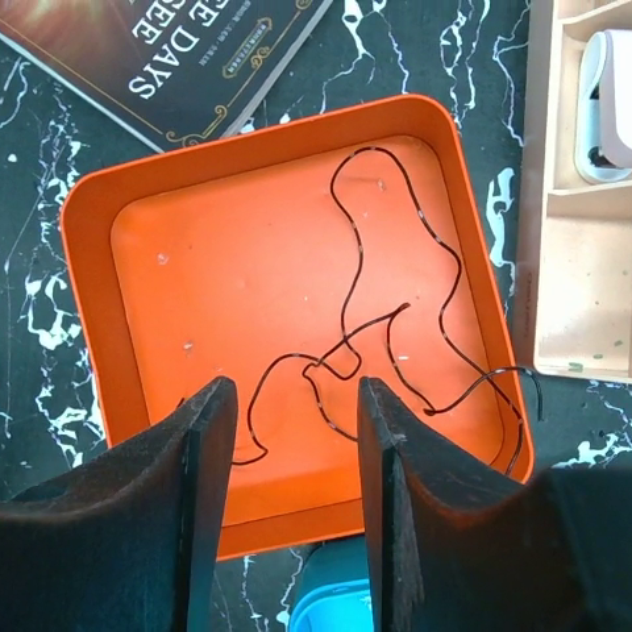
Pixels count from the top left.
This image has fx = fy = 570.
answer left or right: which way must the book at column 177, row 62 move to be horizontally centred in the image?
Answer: Right
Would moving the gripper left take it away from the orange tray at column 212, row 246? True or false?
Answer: False
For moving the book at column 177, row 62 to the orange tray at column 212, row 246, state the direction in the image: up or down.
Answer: Down
